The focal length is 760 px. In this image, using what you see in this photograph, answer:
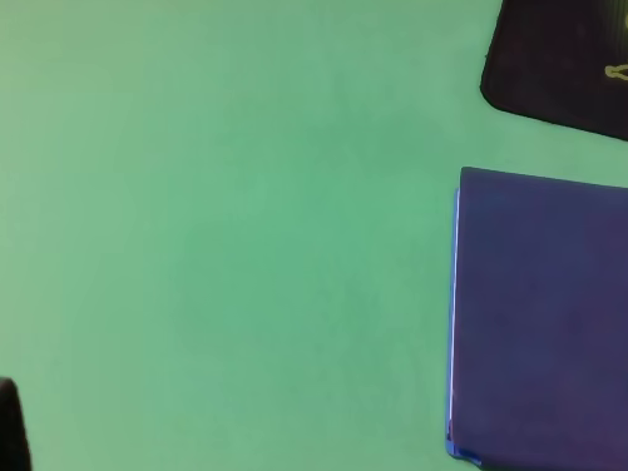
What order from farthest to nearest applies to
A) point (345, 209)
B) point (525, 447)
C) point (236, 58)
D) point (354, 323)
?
point (236, 58) → point (345, 209) → point (354, 323) → point (525, 447)

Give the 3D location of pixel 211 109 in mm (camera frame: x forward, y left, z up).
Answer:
(456, 62, 76)

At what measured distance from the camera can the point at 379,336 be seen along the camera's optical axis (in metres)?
0.39

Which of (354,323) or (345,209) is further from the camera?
(345,209)

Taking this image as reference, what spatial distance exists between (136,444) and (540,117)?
0.30m

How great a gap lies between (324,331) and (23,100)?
0.23m

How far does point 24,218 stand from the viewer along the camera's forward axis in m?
0.41

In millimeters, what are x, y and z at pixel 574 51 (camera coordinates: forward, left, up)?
(491, -166, 117)

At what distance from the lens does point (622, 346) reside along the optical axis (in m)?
0.38

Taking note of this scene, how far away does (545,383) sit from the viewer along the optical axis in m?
0.37

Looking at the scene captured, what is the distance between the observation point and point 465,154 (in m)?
0.45

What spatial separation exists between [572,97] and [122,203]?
0.910 feet

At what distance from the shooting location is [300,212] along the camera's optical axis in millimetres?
421

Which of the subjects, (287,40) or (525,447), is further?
(287,40)

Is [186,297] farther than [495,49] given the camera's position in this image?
No

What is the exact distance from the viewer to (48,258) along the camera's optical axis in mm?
399

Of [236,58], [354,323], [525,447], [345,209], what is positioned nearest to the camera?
[525,447]

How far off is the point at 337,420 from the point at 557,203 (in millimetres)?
167

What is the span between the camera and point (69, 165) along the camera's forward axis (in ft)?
1.41

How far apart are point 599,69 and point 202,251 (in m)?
0.28

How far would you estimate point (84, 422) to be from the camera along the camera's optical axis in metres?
0.36

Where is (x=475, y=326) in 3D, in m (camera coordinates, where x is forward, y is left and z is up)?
(0.380, -0.080, -0.045)

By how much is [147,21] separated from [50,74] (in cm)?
7.2
